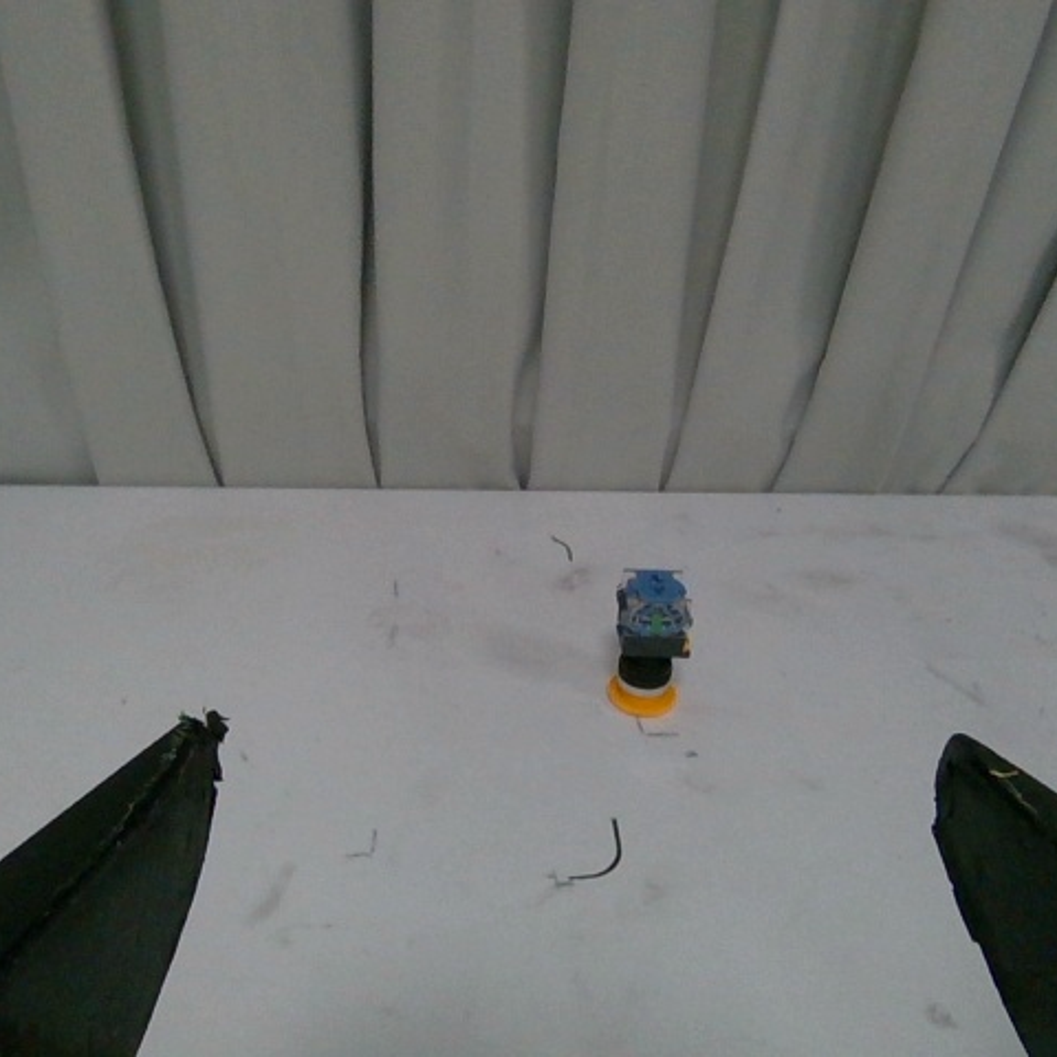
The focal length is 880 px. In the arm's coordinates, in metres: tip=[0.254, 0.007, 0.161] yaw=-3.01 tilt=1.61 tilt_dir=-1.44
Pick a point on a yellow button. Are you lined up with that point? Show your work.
Yellow button: at (646, 652)
Going straight down, the gripper lands: below the picture
Error right in the picture ≈ 0.080 m
Error up in the picture ≈ 0.303 m
Picture right, in the arm's axes = (cos(yaw), sin(yaw)) = (cos(-3.01), sin(-3.01)) = (-0.991, -0.131)
Picture up, in the arm's axes = (-sin(yaw), cos(yaw)) = (0.131, -0.991)
Move = error right · picture right + error up · picture up = 0.080 · (-0.991, -0.131) + 0.303 · (0.131, -0.991) = (-0.040, -0.311) m
Target = tip + move = (0.254, 0.007) + (-0.040, -0.311) = (0.214, -0.304) m
Length of the move = √((-0.040)² + (-0.311)²) = 0.314 m
Lined up (within 0.02 m)? 0.314 ≥ 0.02, so no
